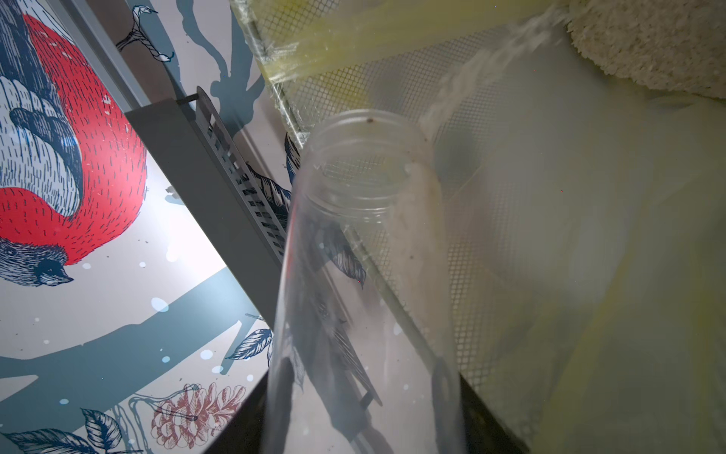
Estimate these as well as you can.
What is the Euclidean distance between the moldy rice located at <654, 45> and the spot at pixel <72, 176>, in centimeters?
59.0 cm
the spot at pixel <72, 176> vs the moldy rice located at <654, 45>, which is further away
The spot at pixel <72, 176>
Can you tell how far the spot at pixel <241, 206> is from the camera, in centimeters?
23.5 cm
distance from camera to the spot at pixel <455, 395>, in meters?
0.074 m
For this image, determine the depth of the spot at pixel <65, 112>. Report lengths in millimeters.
303 mm
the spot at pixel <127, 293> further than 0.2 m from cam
Yes
